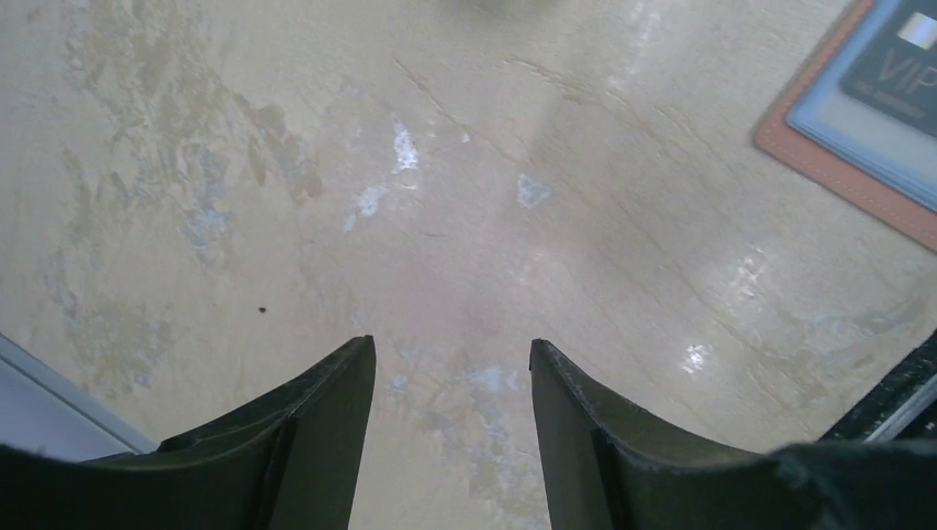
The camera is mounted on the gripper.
How far apart are the fingertips and the pale blue-grey VIP card? Answer in a sentence. From the fingertips, the distance to the pale blue-grey VIP card comes to 176 mm.
